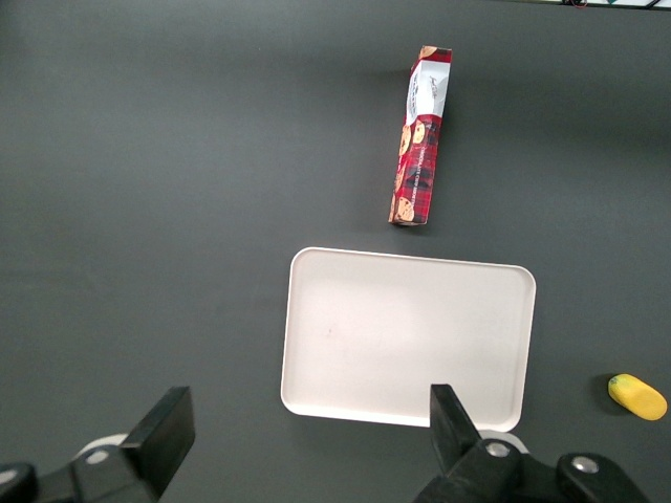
Next target the red cookie box at x=421, y=137: what gripper-frame move gets the fingertips there?
(A) right 12.4cm; down 14.5cm; forward 39.6cm
(B) right 12.4cm; up 14.5cm; forward 39.6cm
(C) left 12.4cm; up 14.5cm; forward 39.6cm
(D) left 12.4cm; down 14.5cm; forward 39.6cm
-> B
